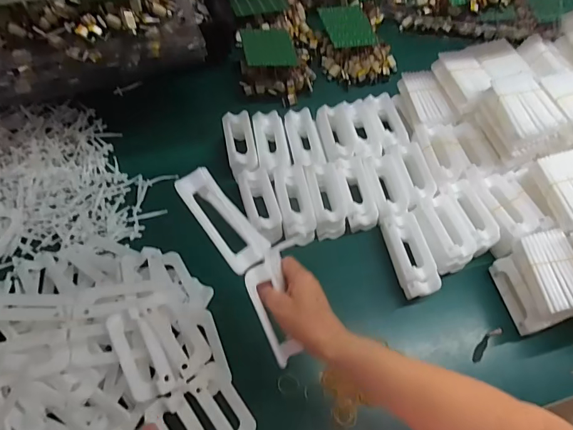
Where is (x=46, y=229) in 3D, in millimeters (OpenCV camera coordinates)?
(-400, 25, 701)

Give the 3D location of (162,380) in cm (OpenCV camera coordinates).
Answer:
(-15.4, 20.6, 51.4)

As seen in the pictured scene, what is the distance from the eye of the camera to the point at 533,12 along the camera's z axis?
97.6cm

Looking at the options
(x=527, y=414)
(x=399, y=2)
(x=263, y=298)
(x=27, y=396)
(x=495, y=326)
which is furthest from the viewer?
(x=399, y=2)

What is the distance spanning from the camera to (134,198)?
2.431ft

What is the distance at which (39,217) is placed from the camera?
0.705 metres

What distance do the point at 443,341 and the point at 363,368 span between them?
27.7cm

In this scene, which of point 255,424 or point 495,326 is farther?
point 495,326

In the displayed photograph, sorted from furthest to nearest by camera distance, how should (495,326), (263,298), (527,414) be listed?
(495,326) > (263,298) > (527,414)

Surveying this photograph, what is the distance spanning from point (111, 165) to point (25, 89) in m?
0.183

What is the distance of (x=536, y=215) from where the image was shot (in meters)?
0.625

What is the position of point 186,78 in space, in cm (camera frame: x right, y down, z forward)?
(-22.5, -30.8, 92.8)

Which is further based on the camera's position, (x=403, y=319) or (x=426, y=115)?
(x=426, y=115)

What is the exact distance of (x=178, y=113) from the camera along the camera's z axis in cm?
96.0

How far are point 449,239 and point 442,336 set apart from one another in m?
0.152

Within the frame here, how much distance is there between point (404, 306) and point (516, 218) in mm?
229

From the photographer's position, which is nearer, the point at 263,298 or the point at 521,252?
the point at 263,298

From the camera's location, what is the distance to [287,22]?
0.965 metres

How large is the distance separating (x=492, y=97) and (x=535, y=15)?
52.3 cm

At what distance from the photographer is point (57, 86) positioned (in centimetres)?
77.6

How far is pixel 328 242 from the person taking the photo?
70.0 cm

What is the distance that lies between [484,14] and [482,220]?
2.054 ft

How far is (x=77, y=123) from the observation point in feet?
2.665
